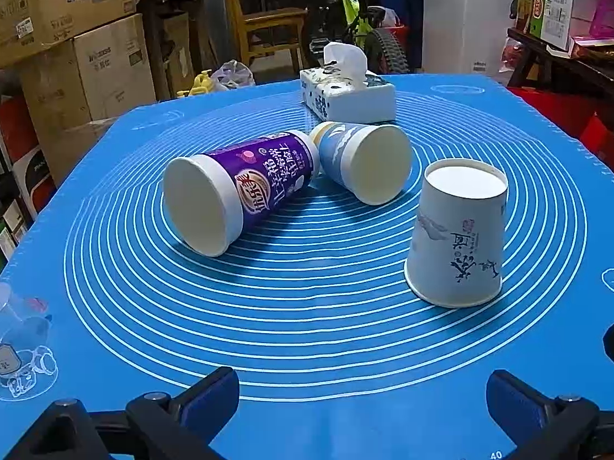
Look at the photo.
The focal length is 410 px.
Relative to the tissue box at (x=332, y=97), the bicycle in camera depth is farther.
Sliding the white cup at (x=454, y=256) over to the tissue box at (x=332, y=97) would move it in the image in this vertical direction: up.
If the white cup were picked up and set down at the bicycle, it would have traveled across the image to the left.
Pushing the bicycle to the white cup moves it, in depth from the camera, closer
